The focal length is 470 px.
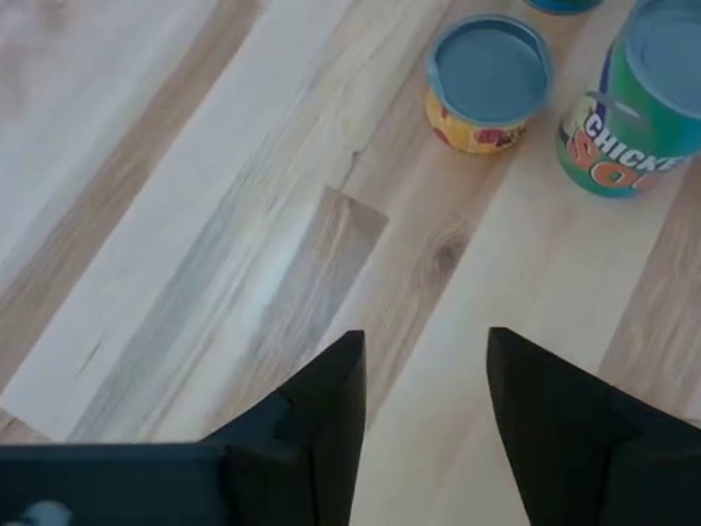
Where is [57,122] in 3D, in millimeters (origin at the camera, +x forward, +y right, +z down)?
(289, -172, -83)

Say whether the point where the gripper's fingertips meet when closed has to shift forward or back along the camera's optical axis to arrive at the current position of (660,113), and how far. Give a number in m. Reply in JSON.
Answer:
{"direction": "forward", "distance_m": 0.066}

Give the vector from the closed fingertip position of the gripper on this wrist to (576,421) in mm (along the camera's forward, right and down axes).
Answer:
(-45, 14, 2)

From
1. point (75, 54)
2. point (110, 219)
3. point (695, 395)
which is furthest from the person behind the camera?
point (75, 54)

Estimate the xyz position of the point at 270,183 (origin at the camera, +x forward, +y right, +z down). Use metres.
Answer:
(0.269, -0.044, -0.044)

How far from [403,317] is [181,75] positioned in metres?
0.20

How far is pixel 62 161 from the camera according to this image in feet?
0.93

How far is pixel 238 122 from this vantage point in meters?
0.28

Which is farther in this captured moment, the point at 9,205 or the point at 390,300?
the point at 9,205

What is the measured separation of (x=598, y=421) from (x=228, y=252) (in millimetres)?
225

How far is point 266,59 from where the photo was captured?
0.29 metres

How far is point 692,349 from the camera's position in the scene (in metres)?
0.23

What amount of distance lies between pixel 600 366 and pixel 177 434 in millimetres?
217

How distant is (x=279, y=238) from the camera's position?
26.1 cm

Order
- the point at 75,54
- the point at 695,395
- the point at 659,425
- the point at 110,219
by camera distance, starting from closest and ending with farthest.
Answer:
1. the point at 659,425
2. the point at 695,395
3. the point at 110,219
4. the point at 75,54

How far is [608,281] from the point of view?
0.24 metres

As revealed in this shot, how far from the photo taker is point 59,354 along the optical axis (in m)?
0.26

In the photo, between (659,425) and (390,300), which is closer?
(659,425)

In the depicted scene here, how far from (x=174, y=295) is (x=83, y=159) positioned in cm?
10.0

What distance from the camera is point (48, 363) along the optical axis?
0.842 feet

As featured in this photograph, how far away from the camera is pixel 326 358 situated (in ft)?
0.29

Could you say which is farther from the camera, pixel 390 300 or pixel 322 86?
pixel 322 86

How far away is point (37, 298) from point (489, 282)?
0.24 metres

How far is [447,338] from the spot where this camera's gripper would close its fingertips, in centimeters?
13.8

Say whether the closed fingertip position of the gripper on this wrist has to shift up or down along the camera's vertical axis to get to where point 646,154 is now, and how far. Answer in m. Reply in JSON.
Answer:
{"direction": "up", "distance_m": 0.068}

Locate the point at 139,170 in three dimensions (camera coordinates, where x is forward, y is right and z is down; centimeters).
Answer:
(27.8, -12.0, -5.3)

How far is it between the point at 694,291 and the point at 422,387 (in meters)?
0.15
